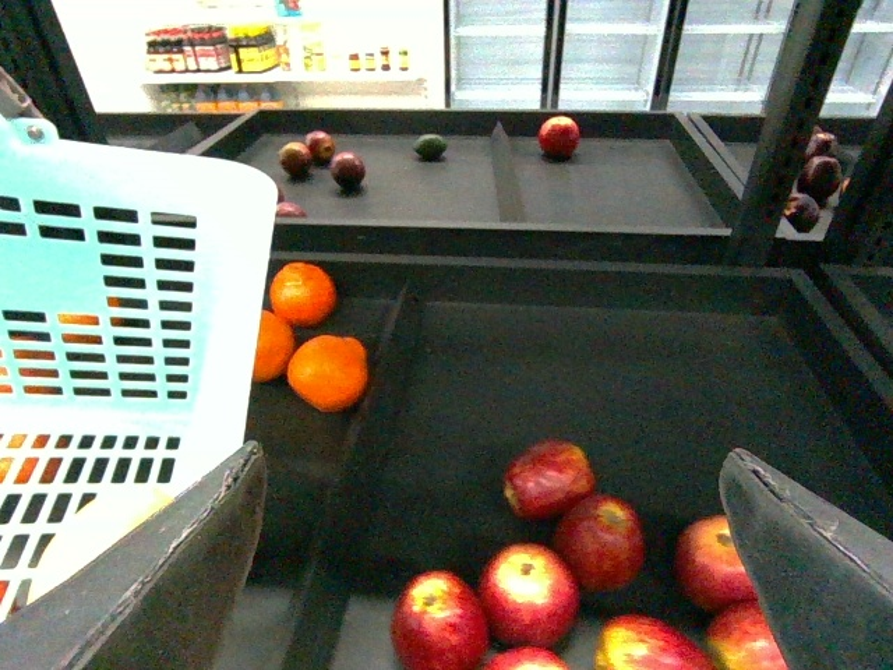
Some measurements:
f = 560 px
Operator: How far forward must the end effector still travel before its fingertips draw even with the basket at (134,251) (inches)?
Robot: 9.6 inches.
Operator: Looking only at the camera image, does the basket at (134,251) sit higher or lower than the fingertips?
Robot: Higher.
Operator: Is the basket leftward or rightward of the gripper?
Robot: Left.
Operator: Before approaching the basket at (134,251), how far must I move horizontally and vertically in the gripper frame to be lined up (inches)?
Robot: Left by 7.9 inches, then down by 2.0 inches.
